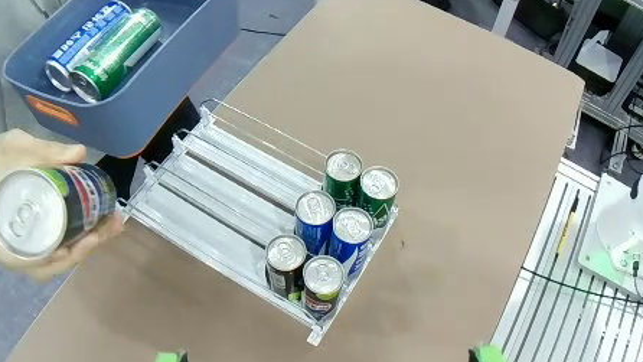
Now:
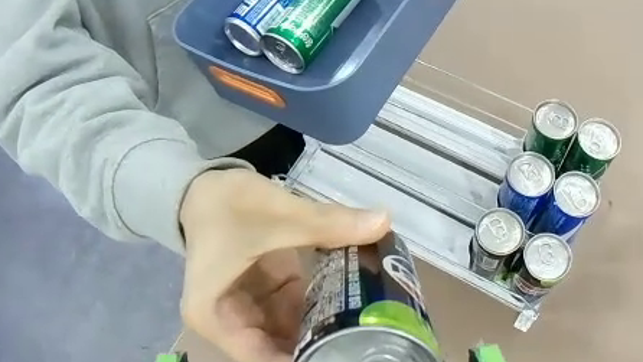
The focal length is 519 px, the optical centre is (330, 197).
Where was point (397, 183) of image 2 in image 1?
[217, 216]
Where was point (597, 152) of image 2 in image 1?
[376, 192]
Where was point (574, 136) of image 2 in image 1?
[357, 179]
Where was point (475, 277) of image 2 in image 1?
[272, 295]
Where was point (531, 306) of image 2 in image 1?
[319, 322]
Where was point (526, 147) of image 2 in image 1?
[323, 189]
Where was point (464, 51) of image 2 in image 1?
[292, 110]
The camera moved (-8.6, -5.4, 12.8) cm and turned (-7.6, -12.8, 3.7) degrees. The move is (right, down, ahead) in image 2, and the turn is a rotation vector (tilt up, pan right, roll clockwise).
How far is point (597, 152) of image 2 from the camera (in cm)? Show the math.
Match in image 1: (376, 192)
Lens distortion: too large to triangulate
Depth ≈ 51.4 cm
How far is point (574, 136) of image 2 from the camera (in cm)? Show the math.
Match in image 1: (357, 179)
Lens distortion: too large to triangulate
Depth ≈ 54.0 cm
